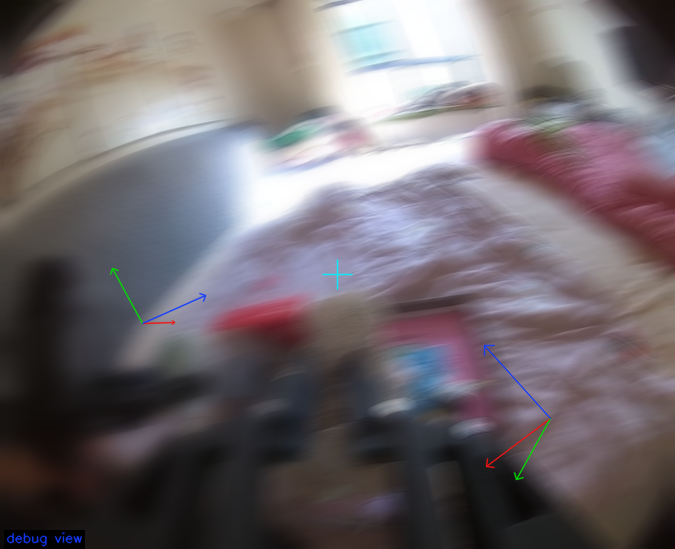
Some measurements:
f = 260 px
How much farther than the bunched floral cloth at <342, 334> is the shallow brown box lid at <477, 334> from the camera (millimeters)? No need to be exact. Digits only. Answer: 197
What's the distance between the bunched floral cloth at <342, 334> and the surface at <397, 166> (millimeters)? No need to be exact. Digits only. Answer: 1235
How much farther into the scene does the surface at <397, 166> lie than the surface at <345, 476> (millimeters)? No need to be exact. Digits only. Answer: 1046
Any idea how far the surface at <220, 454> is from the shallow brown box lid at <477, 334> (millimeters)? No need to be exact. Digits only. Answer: 334
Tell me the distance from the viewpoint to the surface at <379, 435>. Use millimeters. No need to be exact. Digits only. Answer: 70
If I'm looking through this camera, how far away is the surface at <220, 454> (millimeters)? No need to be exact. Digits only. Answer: 63
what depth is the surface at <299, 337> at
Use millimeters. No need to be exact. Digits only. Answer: 382
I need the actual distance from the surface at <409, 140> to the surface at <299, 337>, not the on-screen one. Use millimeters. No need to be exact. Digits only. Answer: 2683
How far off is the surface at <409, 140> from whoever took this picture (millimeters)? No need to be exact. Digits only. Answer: 2336
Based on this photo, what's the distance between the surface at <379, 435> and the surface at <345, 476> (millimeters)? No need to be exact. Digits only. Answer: 41
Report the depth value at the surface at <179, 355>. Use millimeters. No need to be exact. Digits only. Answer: 180
